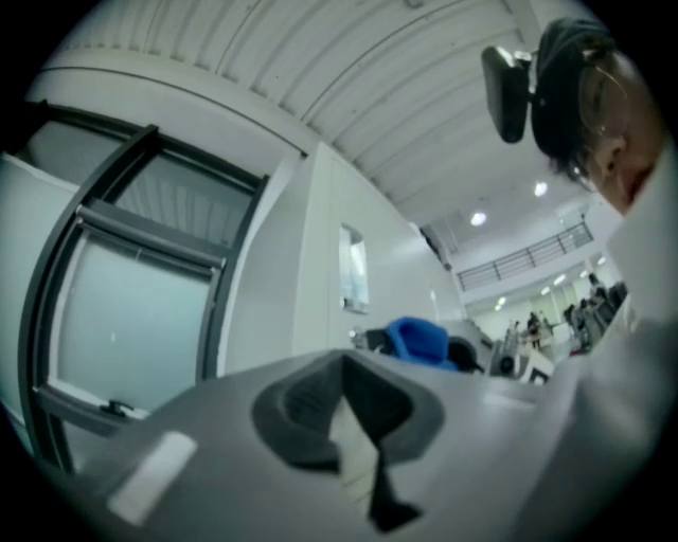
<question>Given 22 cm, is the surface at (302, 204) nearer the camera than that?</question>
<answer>yes</answer>
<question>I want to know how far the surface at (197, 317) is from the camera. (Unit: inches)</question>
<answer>22.9 in</answer>
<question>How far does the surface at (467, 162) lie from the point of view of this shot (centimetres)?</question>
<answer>105.5 cm</answer>
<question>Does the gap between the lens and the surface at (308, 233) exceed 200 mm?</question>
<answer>no</answer>
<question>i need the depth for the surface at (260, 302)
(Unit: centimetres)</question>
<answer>18.6 cm</answer>
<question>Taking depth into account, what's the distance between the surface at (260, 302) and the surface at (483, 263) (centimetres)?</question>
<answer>745.4 cm</answer>
